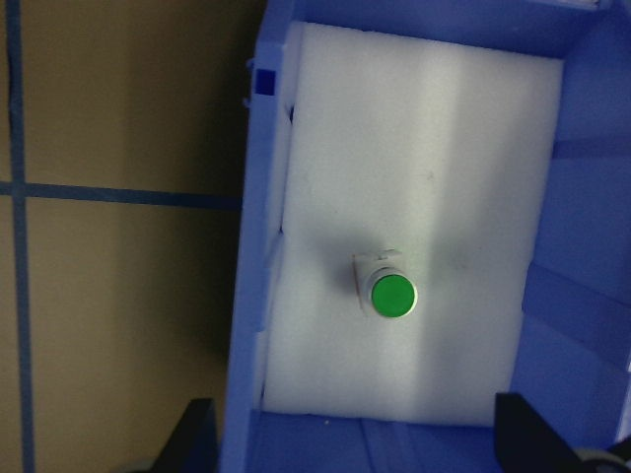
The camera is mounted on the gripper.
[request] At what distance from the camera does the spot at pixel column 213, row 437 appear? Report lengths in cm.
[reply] 14.2 cm
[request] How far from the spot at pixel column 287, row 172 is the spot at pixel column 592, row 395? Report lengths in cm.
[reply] 25.4 cm
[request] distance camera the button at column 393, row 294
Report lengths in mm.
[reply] 297 mm
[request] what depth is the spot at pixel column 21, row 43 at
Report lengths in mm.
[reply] 325 mm
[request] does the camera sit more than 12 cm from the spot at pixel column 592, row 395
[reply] yep
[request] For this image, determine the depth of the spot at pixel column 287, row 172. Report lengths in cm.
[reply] 33.9 cm
